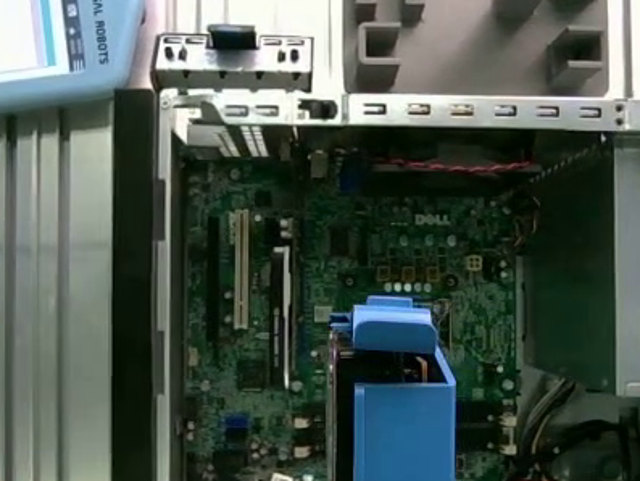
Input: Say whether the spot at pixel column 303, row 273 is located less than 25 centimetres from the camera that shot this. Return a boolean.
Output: False
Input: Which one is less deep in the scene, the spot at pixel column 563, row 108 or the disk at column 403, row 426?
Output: The disk at column 403, row 426.
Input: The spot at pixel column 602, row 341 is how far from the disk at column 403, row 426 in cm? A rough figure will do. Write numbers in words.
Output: Twenty-six centimetres.
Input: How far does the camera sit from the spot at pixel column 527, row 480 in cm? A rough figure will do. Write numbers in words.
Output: Forty-three centimetres.
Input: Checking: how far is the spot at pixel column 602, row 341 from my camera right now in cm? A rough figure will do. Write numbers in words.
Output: Thirty-four centimetres.
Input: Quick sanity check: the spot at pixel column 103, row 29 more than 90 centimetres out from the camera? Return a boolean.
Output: False
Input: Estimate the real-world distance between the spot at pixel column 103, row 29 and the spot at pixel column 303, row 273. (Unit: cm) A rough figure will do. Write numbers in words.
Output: Twenty-two centimetres.
